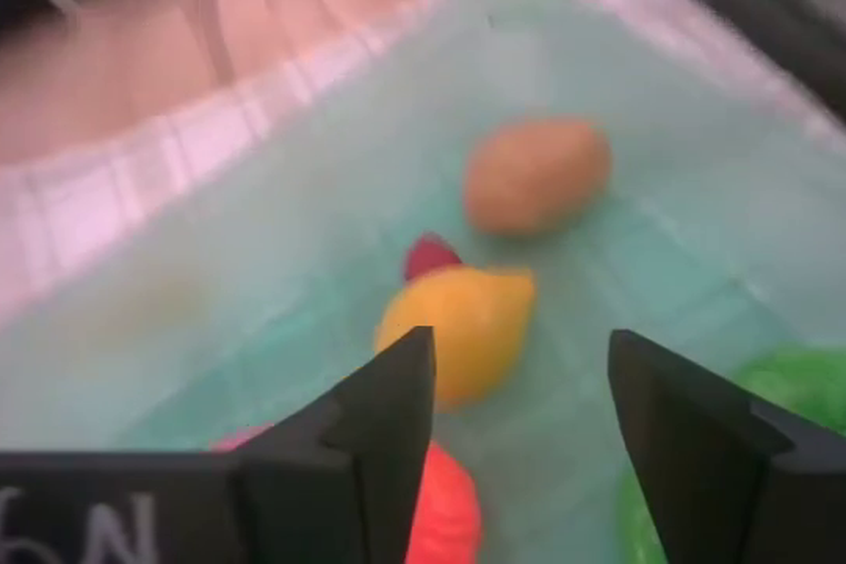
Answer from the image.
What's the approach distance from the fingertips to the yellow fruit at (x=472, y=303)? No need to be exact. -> About 5 cm
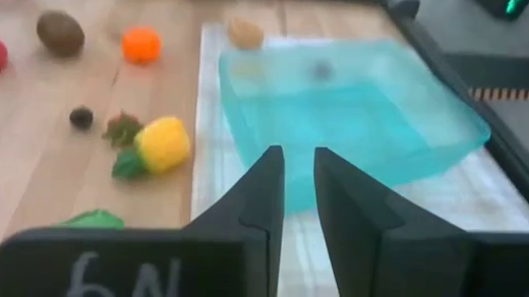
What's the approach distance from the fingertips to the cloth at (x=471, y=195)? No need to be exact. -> About 21 cm
